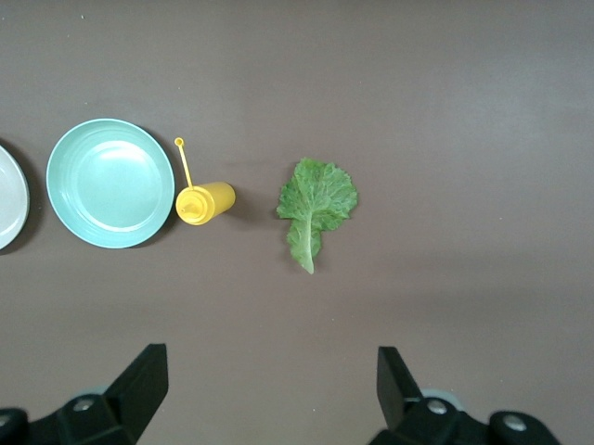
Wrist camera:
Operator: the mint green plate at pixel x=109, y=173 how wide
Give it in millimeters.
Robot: 197 millimeters.
